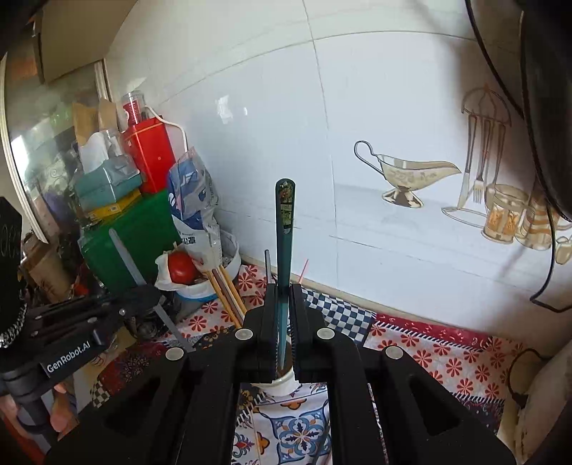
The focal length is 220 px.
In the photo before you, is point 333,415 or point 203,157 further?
point 203,157

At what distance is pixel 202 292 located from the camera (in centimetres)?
41.7

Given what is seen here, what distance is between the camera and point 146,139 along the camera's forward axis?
0.43m

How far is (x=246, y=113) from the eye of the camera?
31.3cm

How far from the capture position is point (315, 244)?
396 mm

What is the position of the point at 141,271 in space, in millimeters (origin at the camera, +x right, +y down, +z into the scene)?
(-358, 91, 490)

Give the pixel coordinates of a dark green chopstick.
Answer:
[285,214]

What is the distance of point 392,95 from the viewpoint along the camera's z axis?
0.598ft

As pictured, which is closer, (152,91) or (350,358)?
(350,358)

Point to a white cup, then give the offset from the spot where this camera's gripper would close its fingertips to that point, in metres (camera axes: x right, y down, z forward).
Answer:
(282, 385), offset (0.004, 0.181, 0.142)

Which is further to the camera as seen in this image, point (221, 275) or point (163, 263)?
point (163, 263)

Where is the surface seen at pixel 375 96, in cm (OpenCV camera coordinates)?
(10.8, -15.6, 19.5)

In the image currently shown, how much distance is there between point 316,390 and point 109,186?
0.60 meters

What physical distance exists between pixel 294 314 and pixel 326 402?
312 millimetres

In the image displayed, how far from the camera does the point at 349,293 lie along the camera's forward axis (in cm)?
41.1

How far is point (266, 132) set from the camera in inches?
12.37

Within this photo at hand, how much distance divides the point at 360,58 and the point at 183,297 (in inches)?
21.30

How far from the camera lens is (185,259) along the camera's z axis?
45.7 centimetres

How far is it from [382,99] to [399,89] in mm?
25
